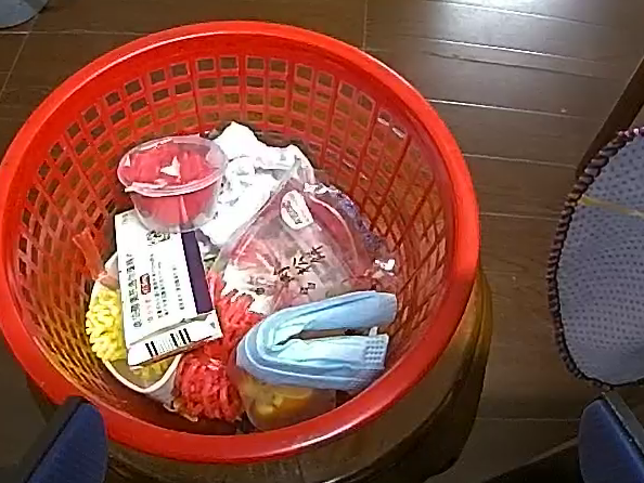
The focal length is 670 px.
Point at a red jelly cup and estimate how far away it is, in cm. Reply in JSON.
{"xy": [170, 178], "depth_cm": 33.0}
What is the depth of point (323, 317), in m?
0.286
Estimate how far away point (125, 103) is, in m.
0.319
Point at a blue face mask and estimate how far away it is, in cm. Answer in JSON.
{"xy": [279, 354], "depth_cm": 27.3}
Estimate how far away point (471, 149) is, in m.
1.048
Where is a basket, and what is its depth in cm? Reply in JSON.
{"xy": [370, 134], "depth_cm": 33.4}
